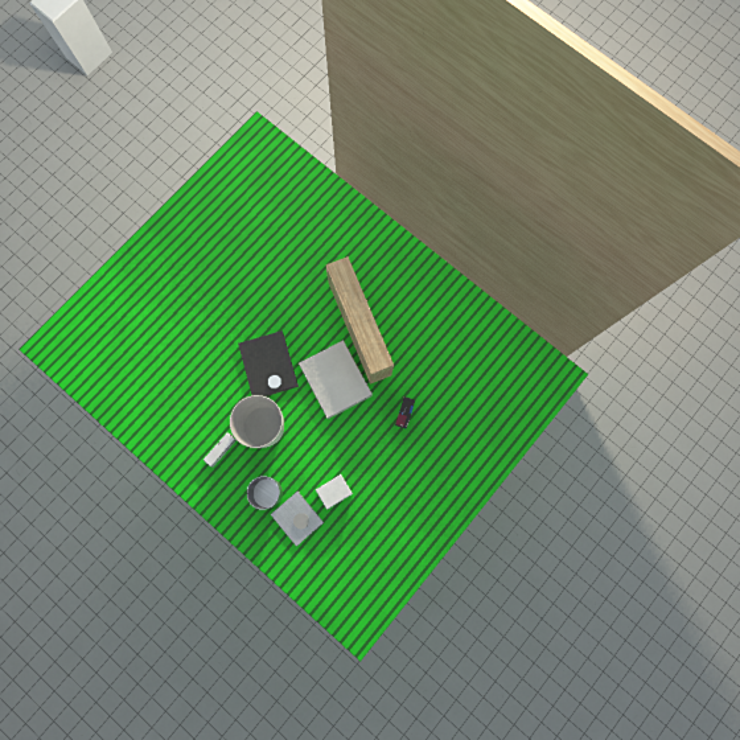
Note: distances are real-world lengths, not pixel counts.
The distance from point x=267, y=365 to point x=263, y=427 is 11.6 cm.
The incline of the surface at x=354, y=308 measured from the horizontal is 0 deg.
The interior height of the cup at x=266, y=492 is 5.3 cm.
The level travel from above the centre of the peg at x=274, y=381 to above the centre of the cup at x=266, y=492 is 20.1 cm.
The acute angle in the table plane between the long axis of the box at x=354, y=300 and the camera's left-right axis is 68 deg.
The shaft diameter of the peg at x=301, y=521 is 2.7 cm.
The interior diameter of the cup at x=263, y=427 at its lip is 8.7 cm.
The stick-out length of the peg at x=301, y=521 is 0.9 cm.
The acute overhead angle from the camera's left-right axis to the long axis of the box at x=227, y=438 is 50 deg.
